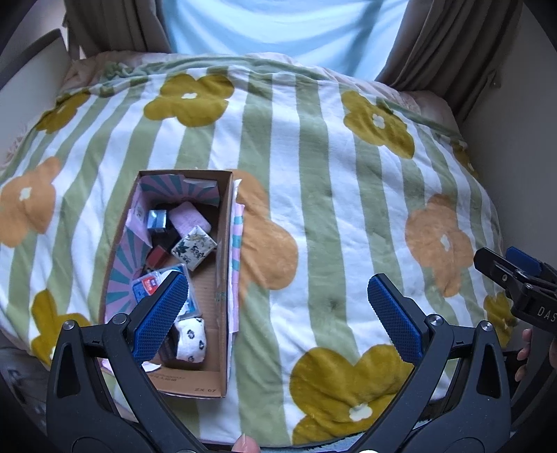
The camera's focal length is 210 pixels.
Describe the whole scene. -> A bed is covered with a green and white striped spread that has large yellow and orange flowers on it. An open cardboard box holding several small bundled items sits on the left side of the bed, and dark curtains frame a bright blue area at the far end. Black gripper parts with blue pads reach in from the bottom of the view.
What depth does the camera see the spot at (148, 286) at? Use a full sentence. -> From the viewpoint of this photo, the spot at (148, 286) is 25.2 cm away.
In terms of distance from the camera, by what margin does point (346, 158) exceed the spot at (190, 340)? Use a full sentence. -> Relative to the camera, point (346, 158) is deeper than the spot at (190, 340) by 24.7 cm.
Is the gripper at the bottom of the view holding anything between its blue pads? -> No, the gripper is open and isn't holding anything.
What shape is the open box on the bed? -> Rectangular
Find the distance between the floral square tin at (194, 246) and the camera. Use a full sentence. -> The camera is separated from the floral square tin at (194, 246) by 31.6 cm.
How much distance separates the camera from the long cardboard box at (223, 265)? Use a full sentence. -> The camera sees the long cardboard box at (223, 265) at a depth of 25.3 cm.
